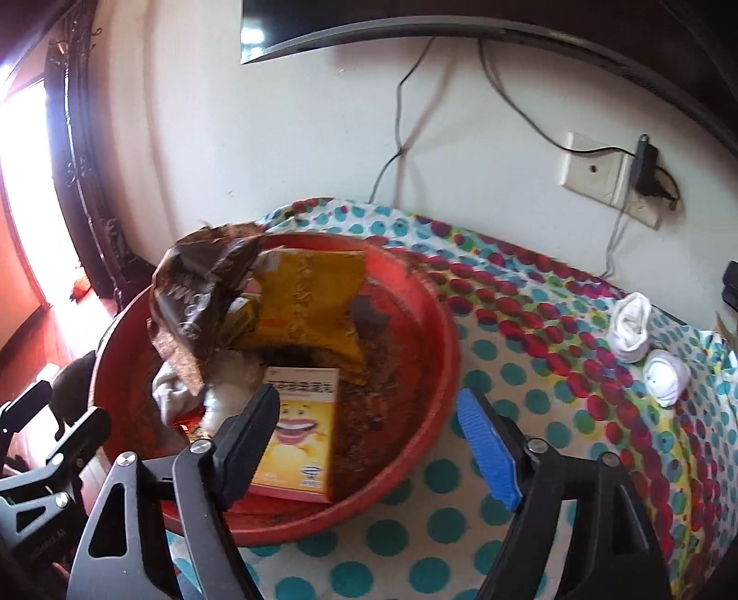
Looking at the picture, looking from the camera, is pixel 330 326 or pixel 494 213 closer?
pixel 330 326

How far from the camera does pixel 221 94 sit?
47.6cm

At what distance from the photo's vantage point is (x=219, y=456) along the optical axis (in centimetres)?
6.3

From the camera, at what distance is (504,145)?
1.047ft

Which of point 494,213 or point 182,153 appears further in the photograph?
point 182,153

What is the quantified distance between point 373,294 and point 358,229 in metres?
0.168

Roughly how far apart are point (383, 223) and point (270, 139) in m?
0.348

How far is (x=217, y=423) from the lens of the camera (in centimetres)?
14.8

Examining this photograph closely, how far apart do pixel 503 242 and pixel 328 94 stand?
390 mm

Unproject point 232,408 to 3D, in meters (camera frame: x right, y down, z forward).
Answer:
(-0.084, 0.059, 0.155)

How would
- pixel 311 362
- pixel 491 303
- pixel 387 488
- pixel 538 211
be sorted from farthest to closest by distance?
pixel 538 211 → pixel 491 303 → pixel 311 362 → pixel 387 488

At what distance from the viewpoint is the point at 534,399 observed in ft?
0.646

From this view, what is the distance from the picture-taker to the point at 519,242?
0.393m

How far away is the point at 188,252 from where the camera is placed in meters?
0.164

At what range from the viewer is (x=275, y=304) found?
0.191 metres

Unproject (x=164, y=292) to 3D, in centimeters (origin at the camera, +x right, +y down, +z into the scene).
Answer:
(-14.8, -1.5, 16.8)

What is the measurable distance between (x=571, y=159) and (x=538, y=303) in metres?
0.215
